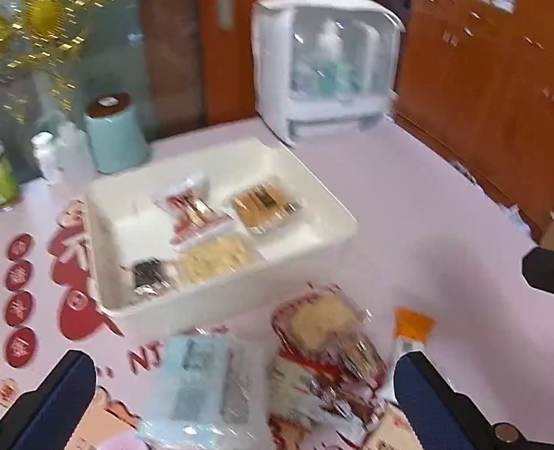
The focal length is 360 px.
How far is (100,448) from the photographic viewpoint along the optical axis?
0.951 feet

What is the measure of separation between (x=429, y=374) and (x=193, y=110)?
2.542 ft

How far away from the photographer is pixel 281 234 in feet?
1.69

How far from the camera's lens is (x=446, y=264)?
514 millimetres

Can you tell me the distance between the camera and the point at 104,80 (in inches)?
24.49

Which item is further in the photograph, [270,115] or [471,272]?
[270,115]

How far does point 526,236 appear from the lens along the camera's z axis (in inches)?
22.74

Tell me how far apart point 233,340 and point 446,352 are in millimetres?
272

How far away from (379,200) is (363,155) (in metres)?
0.14

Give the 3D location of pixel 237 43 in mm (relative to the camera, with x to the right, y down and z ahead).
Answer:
(-75, -388, 689)

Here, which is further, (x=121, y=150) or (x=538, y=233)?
(x=538, y=233)

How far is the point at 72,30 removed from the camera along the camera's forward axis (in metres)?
0.51

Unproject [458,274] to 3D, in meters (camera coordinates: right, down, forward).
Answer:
(0.282, 0.071, 0.500)

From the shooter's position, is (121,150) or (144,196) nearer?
(144,196)

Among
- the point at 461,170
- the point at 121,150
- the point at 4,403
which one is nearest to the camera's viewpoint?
the point at 4,403

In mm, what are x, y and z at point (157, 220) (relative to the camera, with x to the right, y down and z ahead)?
(-188, -8, 544)

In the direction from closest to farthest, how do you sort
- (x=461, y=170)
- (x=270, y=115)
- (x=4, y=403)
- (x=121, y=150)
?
(x=4, y=403) < (x=121, y=150) < (x=270, y=115) < (x=461, y=170)

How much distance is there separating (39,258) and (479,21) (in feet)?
7.14

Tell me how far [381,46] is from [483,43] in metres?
1.48

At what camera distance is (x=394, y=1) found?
2.47 m

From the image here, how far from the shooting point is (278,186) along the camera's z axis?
1.789ft

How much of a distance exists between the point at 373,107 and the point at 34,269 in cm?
69.2

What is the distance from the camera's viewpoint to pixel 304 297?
0.46 metres
